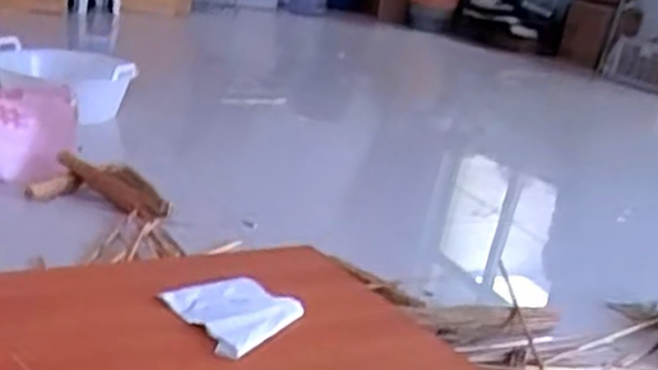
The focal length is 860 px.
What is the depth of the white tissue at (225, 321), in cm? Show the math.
Edges: (162, 303), (301, 303)
Actual size ≈ 17.5 cm
Size in pixels = 301 - 162 = 139 px
Depth = focal length × actual size / size in pixels = 860 × 17.5 / 139 = 108.3 cm
